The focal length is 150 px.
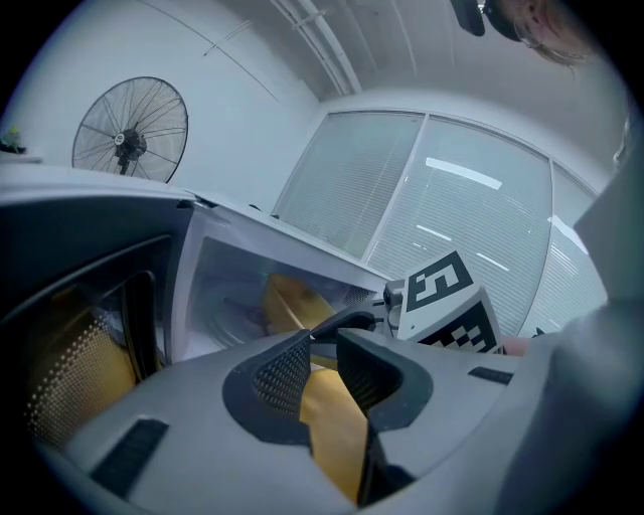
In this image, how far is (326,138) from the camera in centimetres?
135.5

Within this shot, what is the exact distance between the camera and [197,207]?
0.303ft

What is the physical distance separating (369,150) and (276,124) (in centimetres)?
99.2

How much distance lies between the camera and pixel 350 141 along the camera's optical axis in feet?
3.932

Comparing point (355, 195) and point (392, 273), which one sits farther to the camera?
point (355, 195)

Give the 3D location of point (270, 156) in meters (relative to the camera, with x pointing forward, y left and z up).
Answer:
(1.321, 0.526, 0.996)

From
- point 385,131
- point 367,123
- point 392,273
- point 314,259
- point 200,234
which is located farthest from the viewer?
point 367,123

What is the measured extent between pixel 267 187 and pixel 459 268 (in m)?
1.644

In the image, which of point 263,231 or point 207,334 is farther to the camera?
point 207,334

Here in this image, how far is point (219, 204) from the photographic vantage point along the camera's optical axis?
107 millimetres

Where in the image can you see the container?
(293,301)

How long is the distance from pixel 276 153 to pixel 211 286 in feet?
5.081

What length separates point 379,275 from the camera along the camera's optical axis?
0.255 m

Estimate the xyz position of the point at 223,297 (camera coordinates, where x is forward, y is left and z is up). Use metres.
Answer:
(0.291, 0.215, -0.091)

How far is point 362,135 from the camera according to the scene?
1.145 meters

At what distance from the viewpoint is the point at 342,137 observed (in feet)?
4.109

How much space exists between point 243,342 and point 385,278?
10.90 inches

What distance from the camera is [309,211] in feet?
4.226
